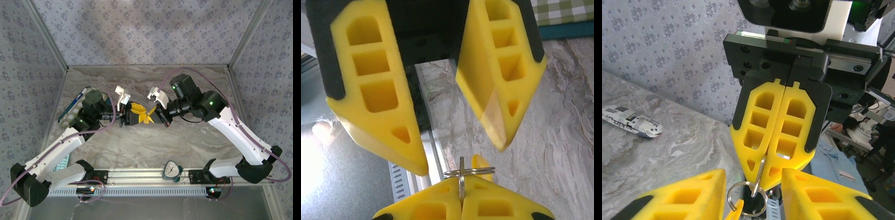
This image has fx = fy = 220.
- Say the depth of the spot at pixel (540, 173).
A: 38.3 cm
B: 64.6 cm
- A
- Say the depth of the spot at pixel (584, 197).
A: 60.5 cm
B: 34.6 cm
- B
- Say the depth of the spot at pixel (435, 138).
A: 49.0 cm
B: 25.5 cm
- A
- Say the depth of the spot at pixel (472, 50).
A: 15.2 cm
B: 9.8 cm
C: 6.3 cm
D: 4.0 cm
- B
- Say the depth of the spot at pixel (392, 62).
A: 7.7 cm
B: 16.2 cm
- A
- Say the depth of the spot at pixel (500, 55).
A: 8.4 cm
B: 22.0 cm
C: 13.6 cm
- A
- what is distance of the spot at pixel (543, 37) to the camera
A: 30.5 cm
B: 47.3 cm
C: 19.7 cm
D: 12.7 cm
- B
